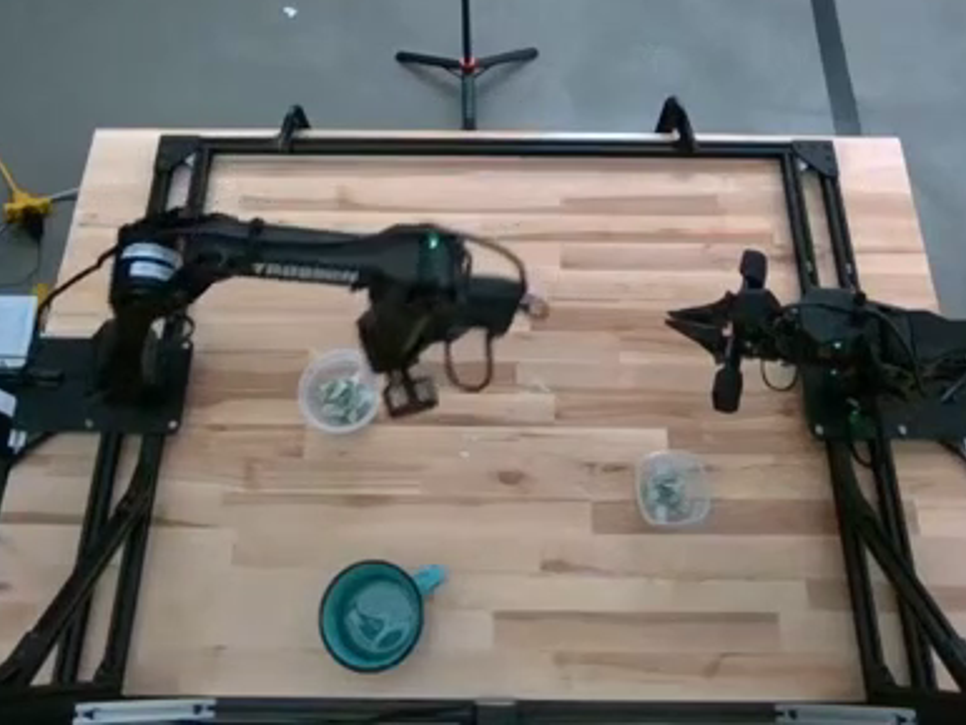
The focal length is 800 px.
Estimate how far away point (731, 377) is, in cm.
88.5
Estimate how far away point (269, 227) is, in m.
0.69
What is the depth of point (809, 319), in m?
0.81
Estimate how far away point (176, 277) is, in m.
0.68
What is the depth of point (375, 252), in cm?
71.1
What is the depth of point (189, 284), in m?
0.69
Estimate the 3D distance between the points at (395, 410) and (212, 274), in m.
0.25
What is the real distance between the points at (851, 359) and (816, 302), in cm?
10.7
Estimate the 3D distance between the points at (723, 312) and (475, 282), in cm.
32.5
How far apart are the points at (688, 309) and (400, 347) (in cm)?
35.3
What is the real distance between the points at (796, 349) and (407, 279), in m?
0.46
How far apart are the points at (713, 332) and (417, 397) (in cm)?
34.9
